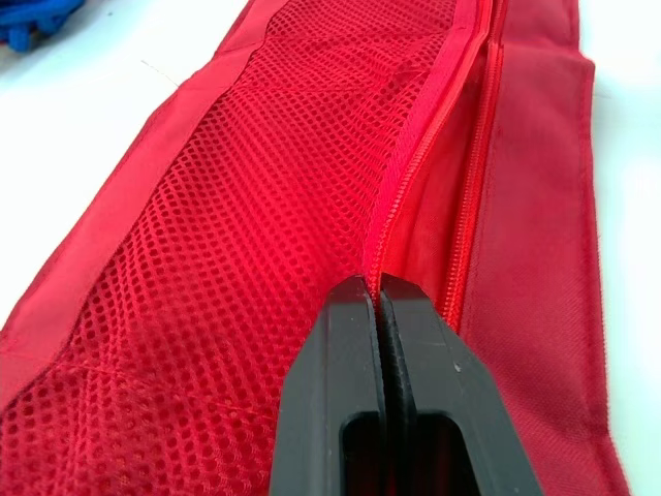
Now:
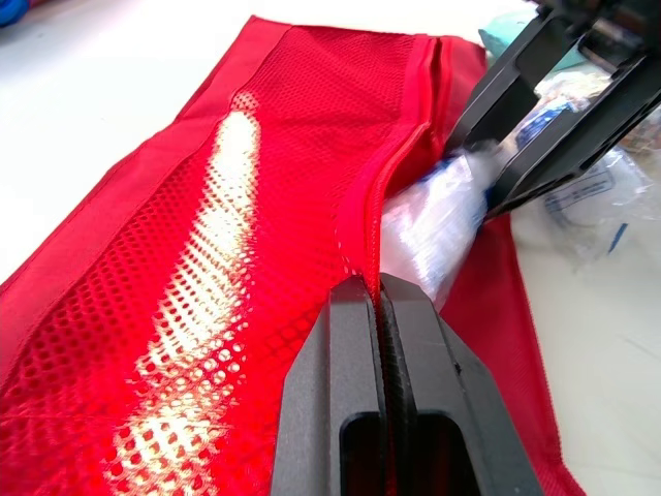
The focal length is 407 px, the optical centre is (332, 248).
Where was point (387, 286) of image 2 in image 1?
on the gripper
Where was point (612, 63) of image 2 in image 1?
out of view
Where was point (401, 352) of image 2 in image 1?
on the gripper
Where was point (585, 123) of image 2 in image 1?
out of view
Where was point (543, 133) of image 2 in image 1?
out of view
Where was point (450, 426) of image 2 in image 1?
on the gripper
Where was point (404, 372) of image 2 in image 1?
on the gripper
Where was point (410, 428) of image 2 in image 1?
on the gripper
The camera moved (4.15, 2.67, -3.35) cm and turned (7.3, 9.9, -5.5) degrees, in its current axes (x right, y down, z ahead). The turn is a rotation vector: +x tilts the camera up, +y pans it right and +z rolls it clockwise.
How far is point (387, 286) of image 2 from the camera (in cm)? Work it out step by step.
In image 1: it moves with the camera, so can't triangulate
Depth by eye ≈ 8.3 cm
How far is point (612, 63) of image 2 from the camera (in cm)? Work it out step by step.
In image 1: out of view, so can't triangulate
Depth by eye ≈ 13.3 cm
